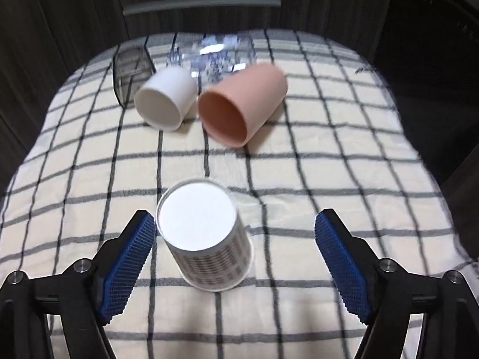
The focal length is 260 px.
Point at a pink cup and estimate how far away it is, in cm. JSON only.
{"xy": [243, 98], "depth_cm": 26.1}
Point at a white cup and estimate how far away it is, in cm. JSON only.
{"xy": [164, 100], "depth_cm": 28.9}
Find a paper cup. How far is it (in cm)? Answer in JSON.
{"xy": [199, 223], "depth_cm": 14.6}
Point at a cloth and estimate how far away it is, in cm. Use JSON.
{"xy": [280, 336], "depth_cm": 17.1}
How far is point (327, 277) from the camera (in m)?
0.20
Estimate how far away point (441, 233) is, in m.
0.21
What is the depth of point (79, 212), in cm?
24.7
